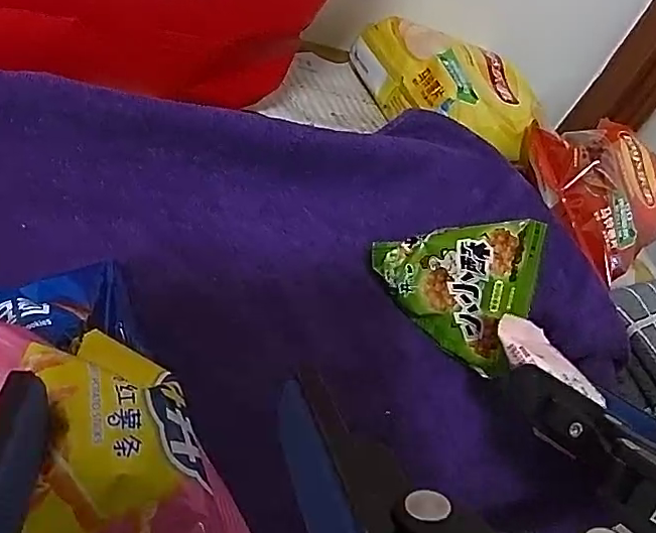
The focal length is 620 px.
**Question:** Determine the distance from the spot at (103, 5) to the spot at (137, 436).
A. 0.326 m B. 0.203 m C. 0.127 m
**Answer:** B

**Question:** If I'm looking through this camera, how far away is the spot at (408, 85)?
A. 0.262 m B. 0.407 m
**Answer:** B

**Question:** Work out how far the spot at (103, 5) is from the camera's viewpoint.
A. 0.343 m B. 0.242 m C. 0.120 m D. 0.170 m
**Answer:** B

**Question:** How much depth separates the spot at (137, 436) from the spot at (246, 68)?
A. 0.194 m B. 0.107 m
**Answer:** A

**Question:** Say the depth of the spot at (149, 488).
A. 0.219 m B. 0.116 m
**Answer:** B

